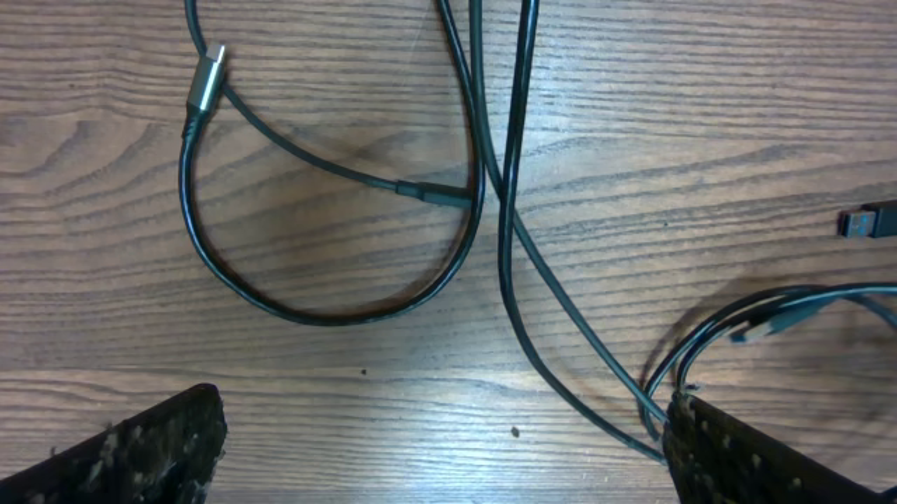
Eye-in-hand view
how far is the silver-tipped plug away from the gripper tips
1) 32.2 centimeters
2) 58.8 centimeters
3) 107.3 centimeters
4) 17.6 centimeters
4
